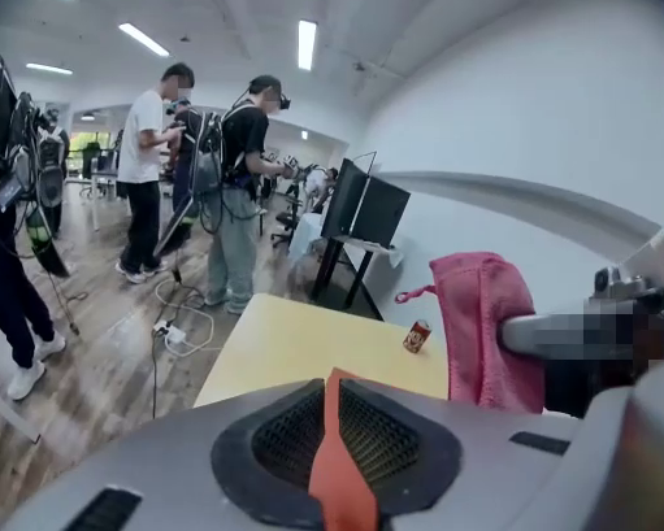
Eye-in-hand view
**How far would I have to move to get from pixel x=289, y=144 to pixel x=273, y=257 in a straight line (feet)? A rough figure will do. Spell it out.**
eleven feet

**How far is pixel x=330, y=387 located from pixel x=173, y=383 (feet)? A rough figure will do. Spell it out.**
three feet

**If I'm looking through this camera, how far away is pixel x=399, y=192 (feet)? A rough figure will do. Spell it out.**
five feet

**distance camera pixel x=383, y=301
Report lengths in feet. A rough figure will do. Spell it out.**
six feet

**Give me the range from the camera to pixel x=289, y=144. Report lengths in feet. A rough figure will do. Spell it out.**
fourteen feet

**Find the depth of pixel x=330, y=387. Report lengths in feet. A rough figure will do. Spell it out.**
one foot

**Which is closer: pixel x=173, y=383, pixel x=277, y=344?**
pixel x=277, y=344

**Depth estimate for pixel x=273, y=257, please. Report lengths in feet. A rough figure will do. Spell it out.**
eight feet

